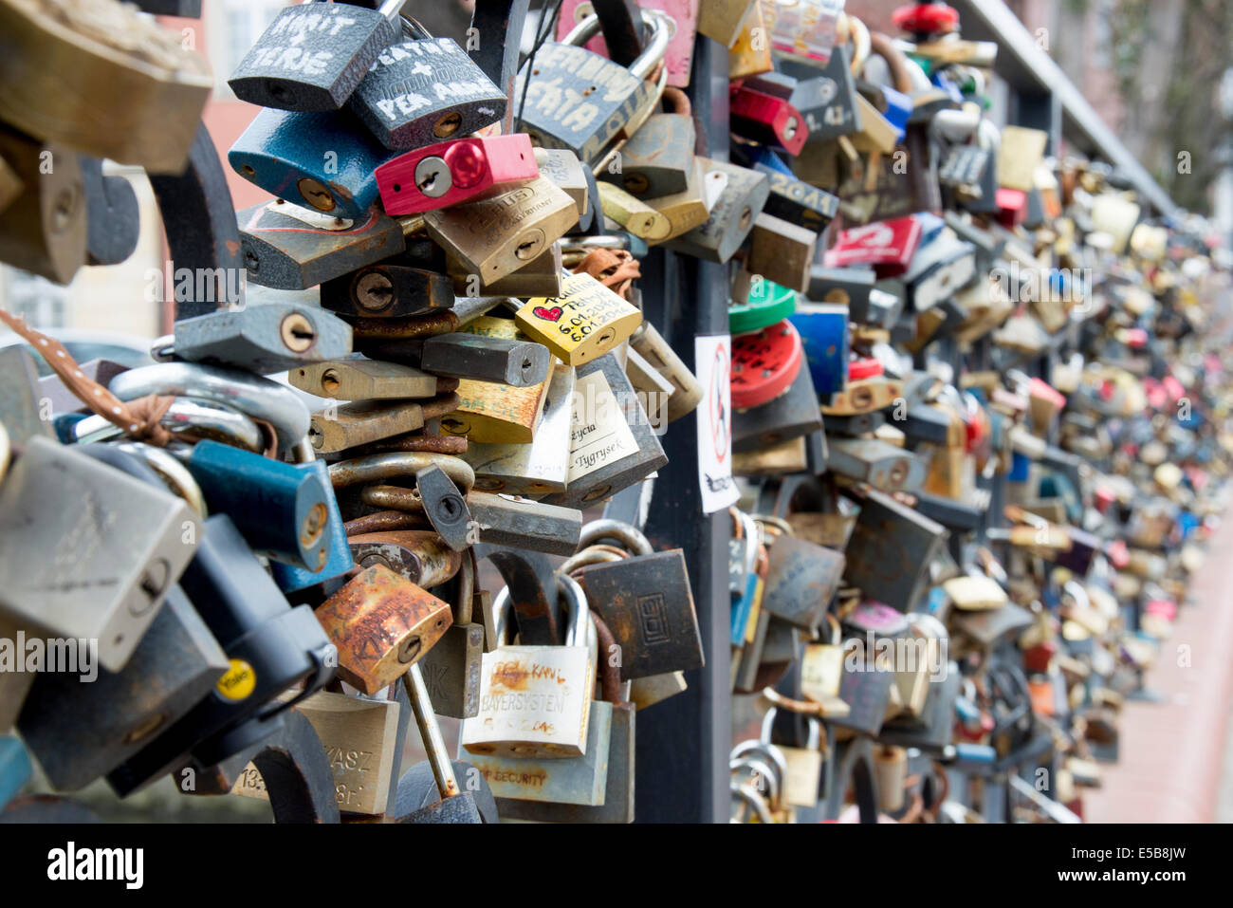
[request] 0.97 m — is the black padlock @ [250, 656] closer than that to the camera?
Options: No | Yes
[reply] Yes
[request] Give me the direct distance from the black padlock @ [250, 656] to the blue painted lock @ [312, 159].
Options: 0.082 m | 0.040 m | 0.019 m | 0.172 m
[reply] 0.172 m
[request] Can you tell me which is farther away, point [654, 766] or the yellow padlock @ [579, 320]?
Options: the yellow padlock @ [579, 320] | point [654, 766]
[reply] point [654, 766]
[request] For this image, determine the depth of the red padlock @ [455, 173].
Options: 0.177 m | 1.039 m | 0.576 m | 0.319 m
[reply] 0.576 m
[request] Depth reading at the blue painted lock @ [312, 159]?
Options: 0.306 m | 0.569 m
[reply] 0.569 m
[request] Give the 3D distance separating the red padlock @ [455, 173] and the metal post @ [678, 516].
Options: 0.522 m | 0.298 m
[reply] 0.298 m
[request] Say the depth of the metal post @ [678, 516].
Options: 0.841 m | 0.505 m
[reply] 0.841 m
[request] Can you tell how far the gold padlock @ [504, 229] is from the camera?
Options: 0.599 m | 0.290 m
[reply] 0.599 m
